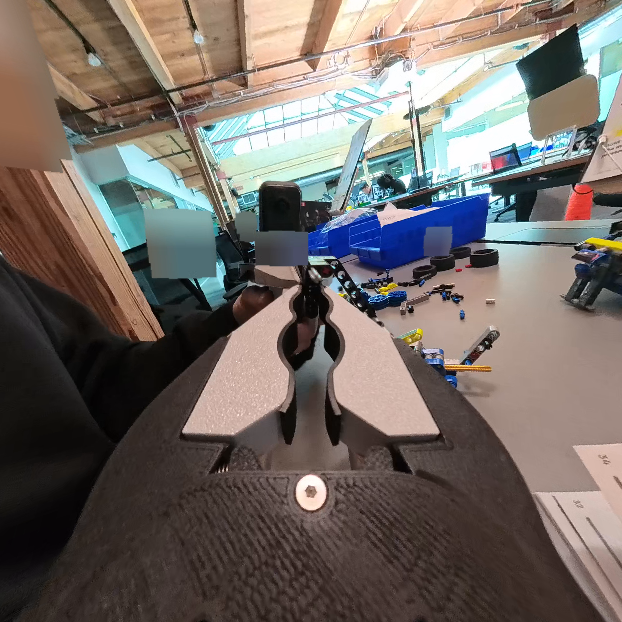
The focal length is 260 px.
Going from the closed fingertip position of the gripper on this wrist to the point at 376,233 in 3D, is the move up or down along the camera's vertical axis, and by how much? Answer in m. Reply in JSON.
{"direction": "up", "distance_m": 0.219}

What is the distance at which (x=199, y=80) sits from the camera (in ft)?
13.839

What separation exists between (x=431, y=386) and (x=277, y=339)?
51 mm

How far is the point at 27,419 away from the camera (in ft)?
0.578

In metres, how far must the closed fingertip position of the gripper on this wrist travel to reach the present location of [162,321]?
1.478

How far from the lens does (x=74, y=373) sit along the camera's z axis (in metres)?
0.273

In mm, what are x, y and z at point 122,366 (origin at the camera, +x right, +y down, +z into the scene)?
(-215, 63, 298)

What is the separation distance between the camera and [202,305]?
1.307 m

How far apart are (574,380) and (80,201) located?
39.82 inches

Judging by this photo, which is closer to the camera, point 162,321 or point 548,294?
point 548,294

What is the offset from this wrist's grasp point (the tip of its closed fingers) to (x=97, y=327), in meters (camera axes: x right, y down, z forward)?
(-0.251, 0.034, 0.155)

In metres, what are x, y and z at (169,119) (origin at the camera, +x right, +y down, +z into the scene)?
(-2.360, -3.199, 4.365)

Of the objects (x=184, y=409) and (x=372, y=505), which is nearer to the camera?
(x=372, y=505)

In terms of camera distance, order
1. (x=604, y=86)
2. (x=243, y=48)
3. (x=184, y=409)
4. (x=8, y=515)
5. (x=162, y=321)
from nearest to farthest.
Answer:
(x=184, y=409) < (x=8, y=515) < (x=162, y=321) < (x=243, y=48) < (x=604, y=86)

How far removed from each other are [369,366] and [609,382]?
225 millimetres

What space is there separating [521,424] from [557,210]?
296.6cm

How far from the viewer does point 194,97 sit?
4.337m

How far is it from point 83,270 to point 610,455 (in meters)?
0.902

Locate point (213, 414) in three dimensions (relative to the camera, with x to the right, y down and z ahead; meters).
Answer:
(-0.026, 0.027, 0.068)

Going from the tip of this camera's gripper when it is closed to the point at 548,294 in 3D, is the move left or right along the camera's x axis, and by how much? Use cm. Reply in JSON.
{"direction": "right", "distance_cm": 29.2}

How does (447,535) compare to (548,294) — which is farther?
(548,294)

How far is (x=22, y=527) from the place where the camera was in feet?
0.485

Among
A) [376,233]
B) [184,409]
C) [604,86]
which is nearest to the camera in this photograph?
[184,409]

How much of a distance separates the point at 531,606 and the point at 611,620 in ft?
0.403

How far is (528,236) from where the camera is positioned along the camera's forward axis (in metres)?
0.553

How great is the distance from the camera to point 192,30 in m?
3.304

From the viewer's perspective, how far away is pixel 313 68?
176.13 inches
